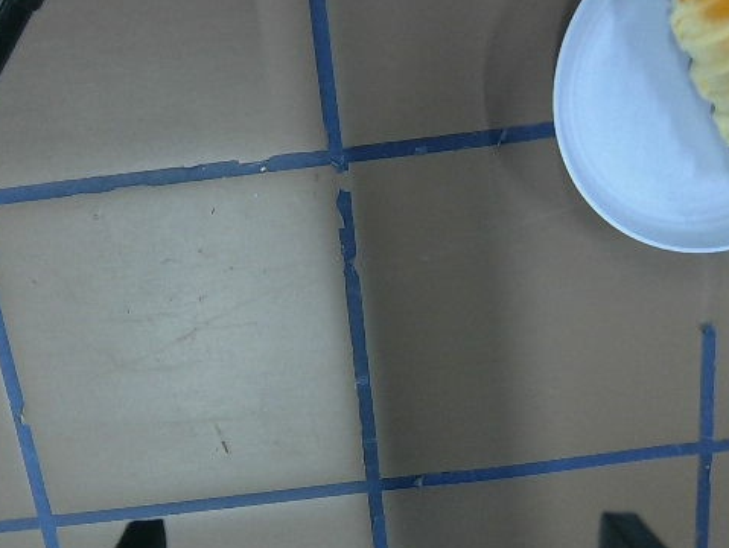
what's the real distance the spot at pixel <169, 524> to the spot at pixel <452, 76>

377 mm.

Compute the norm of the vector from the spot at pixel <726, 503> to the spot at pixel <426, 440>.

237 mm.

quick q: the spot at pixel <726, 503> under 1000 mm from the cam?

Yes.

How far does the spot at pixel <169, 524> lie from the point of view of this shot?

526 mm.

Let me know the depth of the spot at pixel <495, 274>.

484 mm.

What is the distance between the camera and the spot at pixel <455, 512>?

540 mm.

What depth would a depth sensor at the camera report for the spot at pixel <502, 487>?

535 mm.

